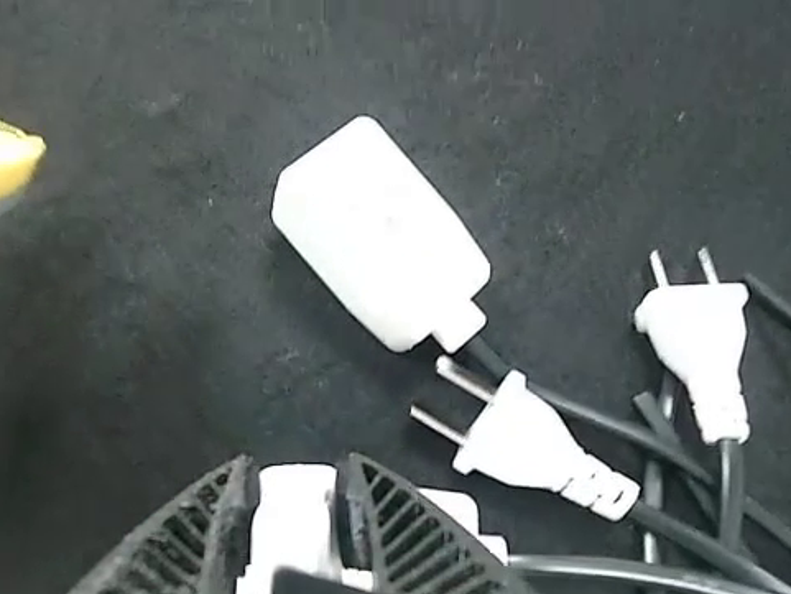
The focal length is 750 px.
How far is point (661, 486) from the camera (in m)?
0.178
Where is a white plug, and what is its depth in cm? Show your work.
Position in the image: (356, 206)
Edges: (309, 152), (467, 339)
Apparent span = √((467 − 309)² + (339 − 152)²) = 245 px
Physical span ≈ 5.7 cm
Distance = focal length × physical span ÷ apparent span = 750 × 5.7 ÷ 245 = 17.4 cm
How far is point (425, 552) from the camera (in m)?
0.106
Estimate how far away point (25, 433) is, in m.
0.170
